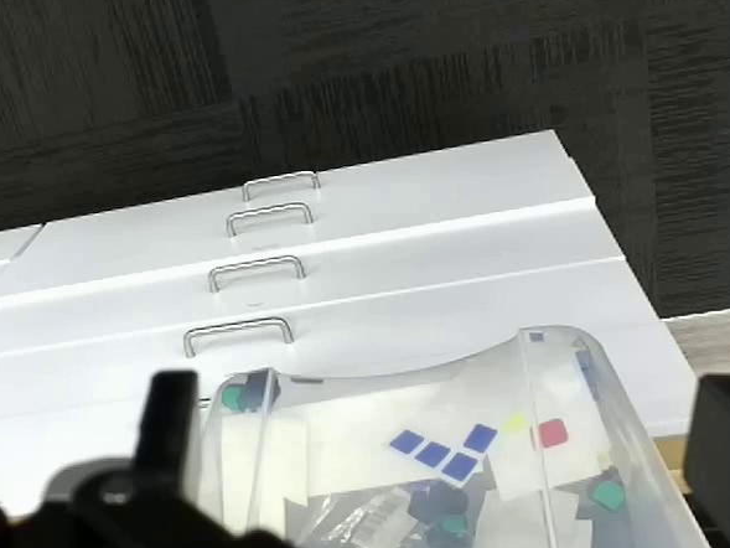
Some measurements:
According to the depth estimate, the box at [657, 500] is 0.40 meters from the camera.
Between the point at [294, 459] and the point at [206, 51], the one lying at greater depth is the point at [206, 51].
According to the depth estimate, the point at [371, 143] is 1.45 meters from the camera.
